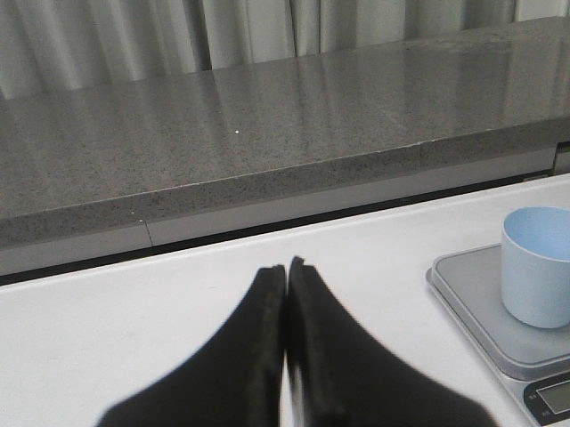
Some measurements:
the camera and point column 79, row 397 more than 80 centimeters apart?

No.

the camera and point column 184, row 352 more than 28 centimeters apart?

Yes.

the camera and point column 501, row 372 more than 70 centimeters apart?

No.

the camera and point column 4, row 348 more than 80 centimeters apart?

No.

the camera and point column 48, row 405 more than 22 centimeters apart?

Yes.

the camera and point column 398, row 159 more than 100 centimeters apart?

No.

